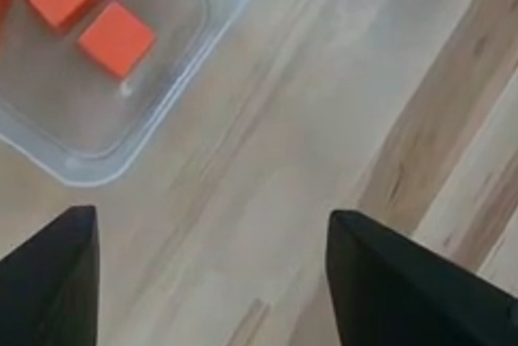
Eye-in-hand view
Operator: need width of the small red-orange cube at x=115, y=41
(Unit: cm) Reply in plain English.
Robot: Something like 3.1cm.
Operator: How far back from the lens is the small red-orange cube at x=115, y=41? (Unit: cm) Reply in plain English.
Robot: Its depth is about 35.9cm.
